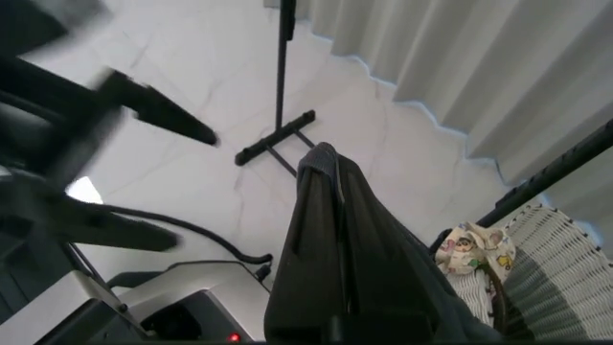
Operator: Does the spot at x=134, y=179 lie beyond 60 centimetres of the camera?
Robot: yes
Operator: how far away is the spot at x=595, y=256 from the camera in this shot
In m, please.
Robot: 0.630 metres
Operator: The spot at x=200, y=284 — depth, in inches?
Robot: 27.5 inches
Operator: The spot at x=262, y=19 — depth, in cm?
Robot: 170.8 centimetres
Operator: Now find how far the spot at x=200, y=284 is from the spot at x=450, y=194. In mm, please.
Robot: 990 millimetres
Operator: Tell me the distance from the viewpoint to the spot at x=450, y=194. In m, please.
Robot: 1.226 metres
